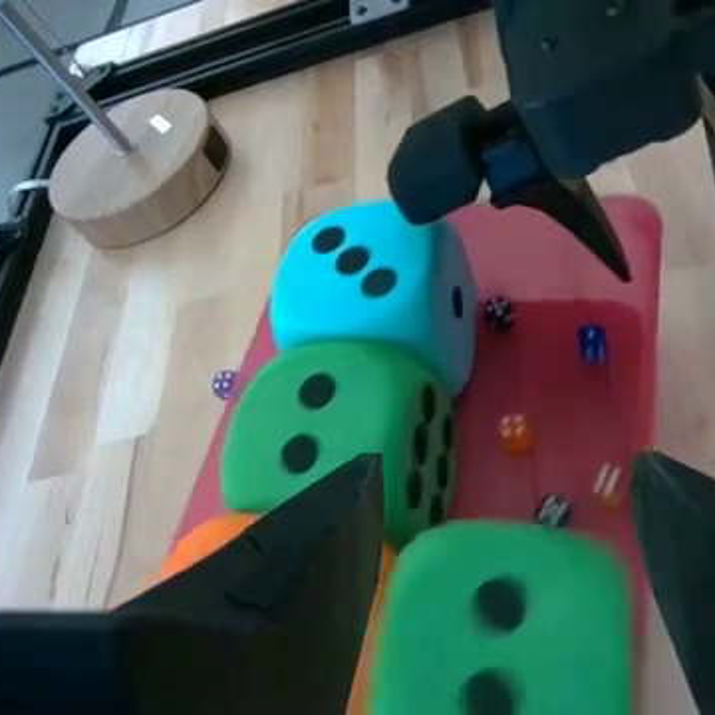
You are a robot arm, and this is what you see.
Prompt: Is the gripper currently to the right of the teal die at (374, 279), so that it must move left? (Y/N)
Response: Y

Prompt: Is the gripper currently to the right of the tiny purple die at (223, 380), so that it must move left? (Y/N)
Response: Y

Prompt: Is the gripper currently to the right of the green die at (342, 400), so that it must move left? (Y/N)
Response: Y

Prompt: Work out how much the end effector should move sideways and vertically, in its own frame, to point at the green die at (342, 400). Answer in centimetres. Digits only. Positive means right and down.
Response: [-5.3, 4.3]

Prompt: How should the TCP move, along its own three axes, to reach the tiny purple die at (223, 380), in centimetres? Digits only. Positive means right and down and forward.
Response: [-14.3, 8.1, 24.9]

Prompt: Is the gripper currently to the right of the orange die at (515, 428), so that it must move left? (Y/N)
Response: N

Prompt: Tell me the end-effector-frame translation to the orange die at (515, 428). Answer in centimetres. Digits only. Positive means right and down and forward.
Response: [2.0, 8.2, 18.9]

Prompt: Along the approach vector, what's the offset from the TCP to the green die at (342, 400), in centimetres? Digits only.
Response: 13.2

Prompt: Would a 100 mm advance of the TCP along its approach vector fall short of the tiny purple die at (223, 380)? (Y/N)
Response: Y

